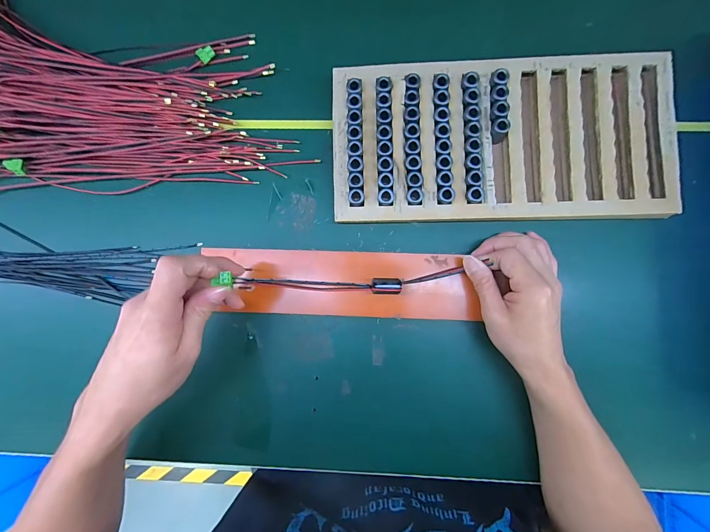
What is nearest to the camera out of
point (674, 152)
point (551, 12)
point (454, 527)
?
point (454, 527)

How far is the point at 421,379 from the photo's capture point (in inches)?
14.91

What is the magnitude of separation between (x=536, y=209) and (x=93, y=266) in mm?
501

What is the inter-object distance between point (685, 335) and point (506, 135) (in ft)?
0.93

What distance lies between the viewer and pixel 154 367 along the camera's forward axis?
0.25 m

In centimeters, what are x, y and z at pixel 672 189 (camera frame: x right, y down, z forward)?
(32.0, -7.7, 33.4)

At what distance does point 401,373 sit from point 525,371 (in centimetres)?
12.8

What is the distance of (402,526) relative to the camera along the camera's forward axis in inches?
11.17

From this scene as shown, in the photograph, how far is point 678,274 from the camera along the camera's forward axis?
1.175ft

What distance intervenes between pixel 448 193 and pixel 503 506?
12.43 inches

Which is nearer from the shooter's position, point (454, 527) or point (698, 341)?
point (454, 527)

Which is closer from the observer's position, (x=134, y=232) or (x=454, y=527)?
(x=454, y=527)

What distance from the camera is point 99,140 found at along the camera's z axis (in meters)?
0.39

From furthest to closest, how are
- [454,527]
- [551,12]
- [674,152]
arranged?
[551,12] → [674,152] → [454,527]

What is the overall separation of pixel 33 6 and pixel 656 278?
79.3 centimetres

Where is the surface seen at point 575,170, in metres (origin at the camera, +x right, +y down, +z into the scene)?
(0.229, -0.099, 0.344)

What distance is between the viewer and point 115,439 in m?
0.26

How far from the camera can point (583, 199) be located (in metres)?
0.34

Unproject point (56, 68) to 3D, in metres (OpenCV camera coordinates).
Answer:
(-0.342, -0.227, 0.381)

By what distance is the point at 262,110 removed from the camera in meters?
0.39

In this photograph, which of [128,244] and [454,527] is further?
[128,244]

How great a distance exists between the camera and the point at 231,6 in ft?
1.40

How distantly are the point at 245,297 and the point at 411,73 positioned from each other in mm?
306
